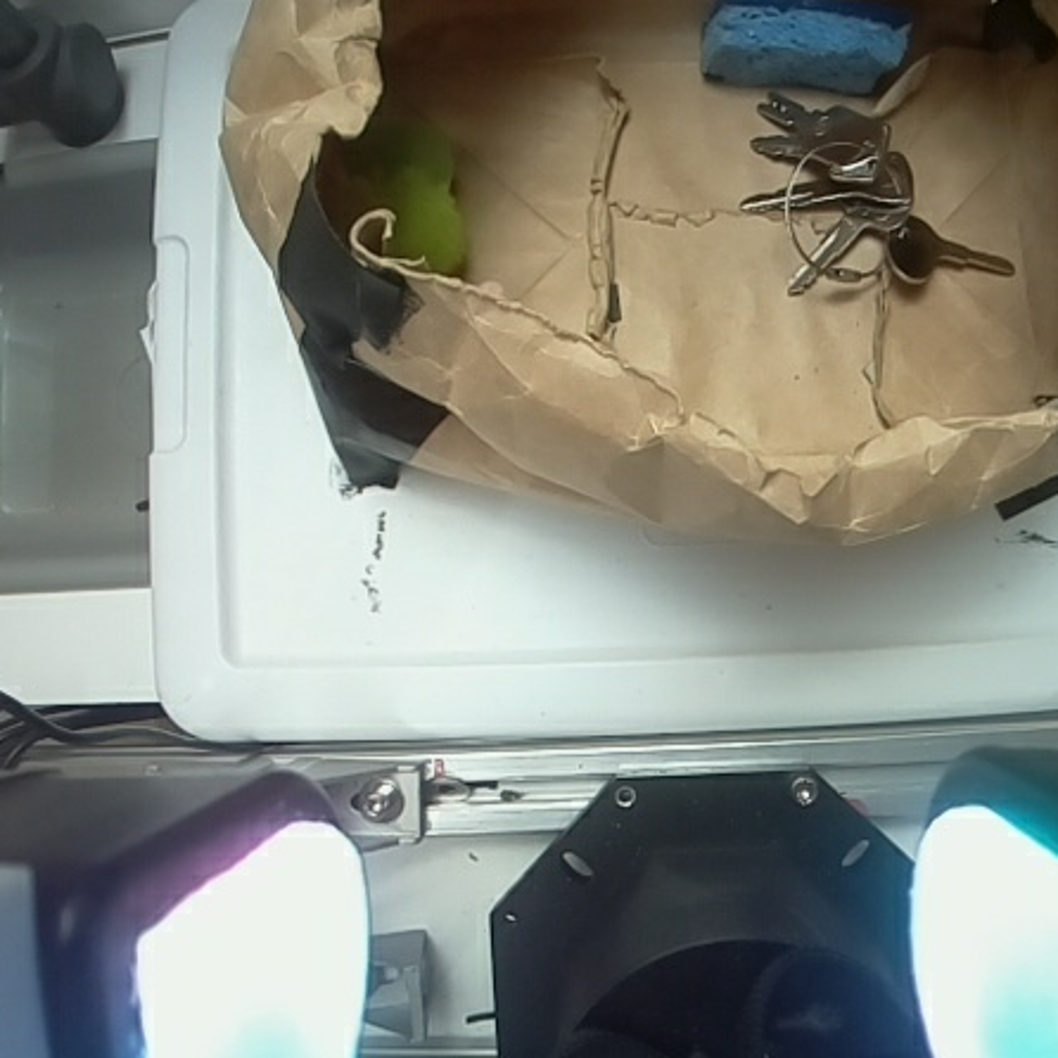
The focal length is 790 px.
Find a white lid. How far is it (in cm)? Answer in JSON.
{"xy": [698, 606], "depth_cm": 27.8}
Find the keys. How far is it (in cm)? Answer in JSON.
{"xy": [843, 188], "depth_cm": 28.6}
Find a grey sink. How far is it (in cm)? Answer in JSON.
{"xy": [5, 368], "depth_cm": 30.6}
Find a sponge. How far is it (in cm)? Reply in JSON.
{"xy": [810, 36], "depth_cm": 26.7}
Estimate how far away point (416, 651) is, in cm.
28.2
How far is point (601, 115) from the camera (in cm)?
29.1
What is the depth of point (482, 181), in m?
0.29
